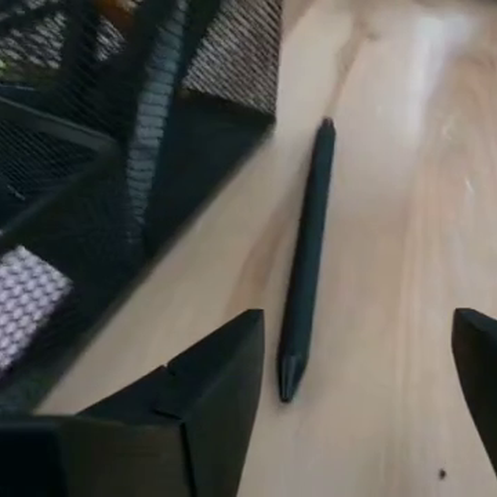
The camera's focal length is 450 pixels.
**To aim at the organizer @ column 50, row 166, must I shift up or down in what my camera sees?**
Up

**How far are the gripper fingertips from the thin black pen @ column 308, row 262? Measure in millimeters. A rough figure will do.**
Around 56 mm

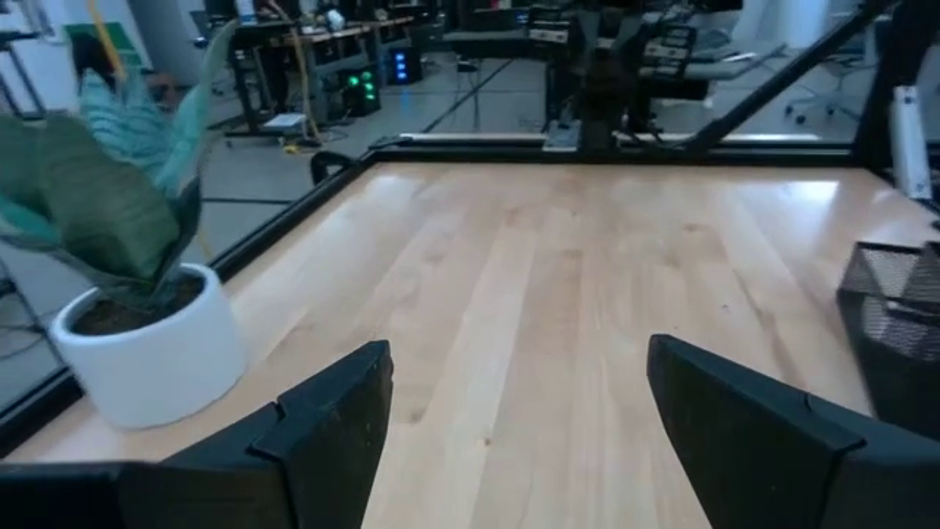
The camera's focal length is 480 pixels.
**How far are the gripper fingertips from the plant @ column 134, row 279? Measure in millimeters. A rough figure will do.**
Around 281 mm

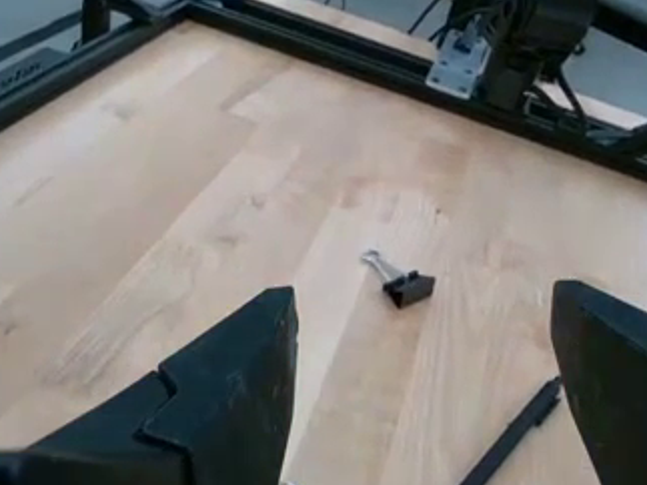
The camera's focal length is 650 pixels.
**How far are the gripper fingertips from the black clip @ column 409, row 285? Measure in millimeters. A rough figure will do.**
Around 341 mm

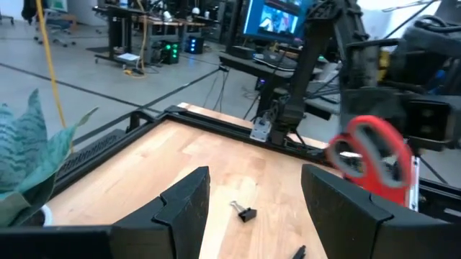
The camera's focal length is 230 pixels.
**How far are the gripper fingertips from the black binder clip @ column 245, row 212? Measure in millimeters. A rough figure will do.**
Around 367 mm

